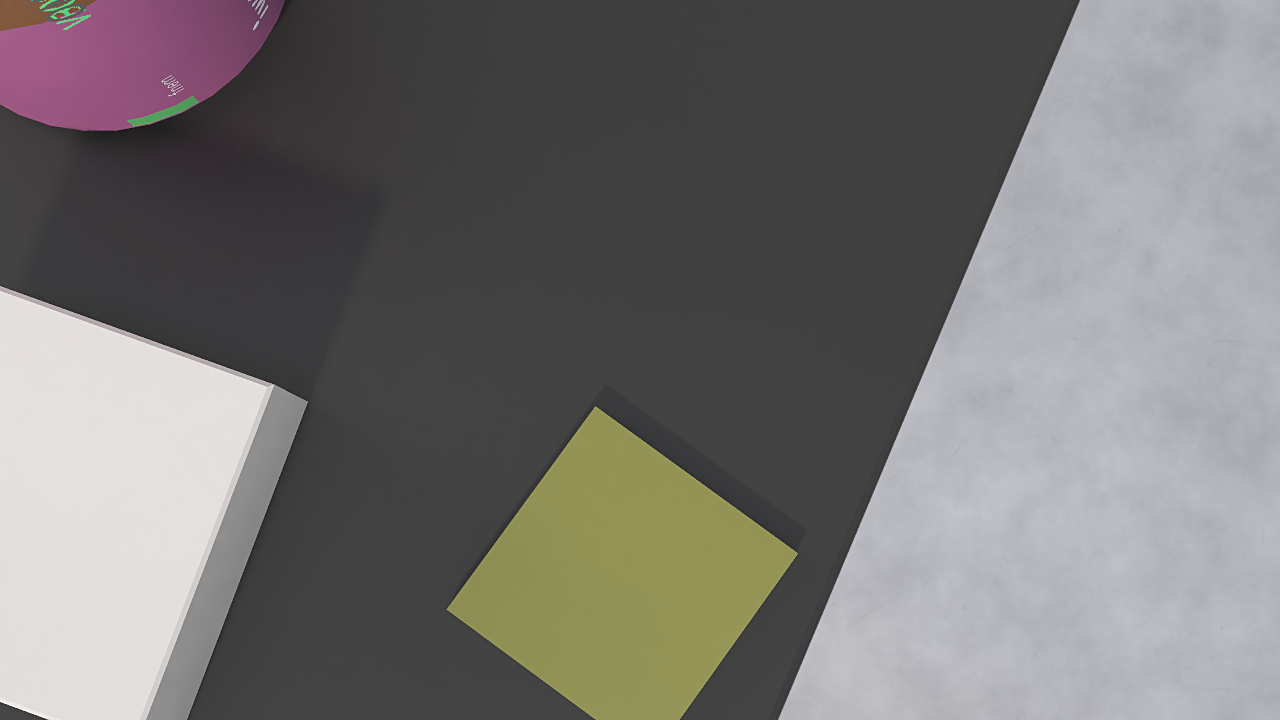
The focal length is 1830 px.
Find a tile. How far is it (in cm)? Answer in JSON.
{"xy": [622, 578], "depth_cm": 34.0}
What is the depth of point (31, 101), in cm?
32.6
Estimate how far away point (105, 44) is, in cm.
30.0
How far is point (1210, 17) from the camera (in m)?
1.289
